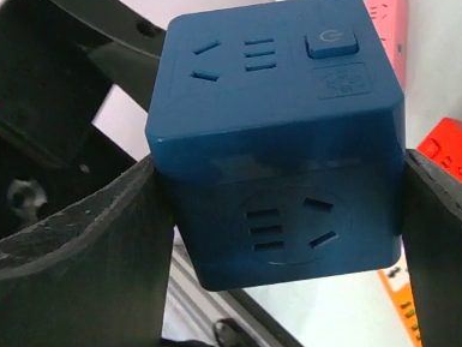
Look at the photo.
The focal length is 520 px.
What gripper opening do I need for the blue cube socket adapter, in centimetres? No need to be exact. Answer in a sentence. The true width of the blue cube socket adapter is 6 centimeters.
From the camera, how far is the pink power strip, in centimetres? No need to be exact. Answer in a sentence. In camera coordinates, the pink power strip has a depth of 60 centimeters.
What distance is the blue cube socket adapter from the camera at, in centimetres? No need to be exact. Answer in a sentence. Seen from the camera, the blue cube socket adapter lies at a depth of 11 centimeters.
